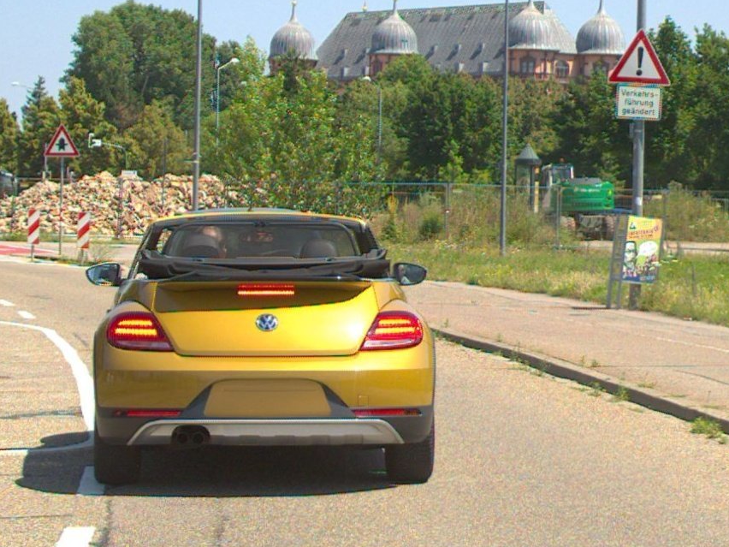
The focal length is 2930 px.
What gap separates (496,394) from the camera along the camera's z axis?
22738mm

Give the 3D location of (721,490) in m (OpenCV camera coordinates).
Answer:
(1.91, 1.15, 15.61)

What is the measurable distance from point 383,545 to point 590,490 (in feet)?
7.60

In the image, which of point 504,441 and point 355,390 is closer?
point 355,390

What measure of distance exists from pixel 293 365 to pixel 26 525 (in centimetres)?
149

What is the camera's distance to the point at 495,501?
1460cm

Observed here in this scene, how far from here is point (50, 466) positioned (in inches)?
662

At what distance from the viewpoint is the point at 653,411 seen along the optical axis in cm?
2086

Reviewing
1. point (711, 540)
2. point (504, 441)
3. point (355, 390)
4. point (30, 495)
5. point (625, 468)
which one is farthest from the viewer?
point (504, 441)

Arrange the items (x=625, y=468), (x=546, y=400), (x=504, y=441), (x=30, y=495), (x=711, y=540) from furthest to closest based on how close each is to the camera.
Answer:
(x=546, y=400)
(x=504, y=441)
(x=625, y=468)
(x=30, y=495)
(x=711, y=540)

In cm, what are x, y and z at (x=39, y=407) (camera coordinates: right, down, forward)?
(-237, 97, 2155)

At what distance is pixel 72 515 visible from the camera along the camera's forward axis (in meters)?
14.4

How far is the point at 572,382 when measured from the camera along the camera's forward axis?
24473mm

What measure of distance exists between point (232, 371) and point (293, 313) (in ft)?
1.44

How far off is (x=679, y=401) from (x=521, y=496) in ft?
19.8

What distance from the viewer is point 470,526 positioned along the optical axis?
1387 cm

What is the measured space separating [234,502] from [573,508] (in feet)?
5.61

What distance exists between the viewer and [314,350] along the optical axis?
1437cm

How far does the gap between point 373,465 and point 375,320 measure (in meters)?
0.75

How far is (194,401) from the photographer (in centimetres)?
1428

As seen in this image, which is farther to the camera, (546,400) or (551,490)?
(546,400)

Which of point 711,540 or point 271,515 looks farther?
point 271,515

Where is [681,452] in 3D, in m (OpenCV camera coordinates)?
(1.93, 1.08, 17.82)
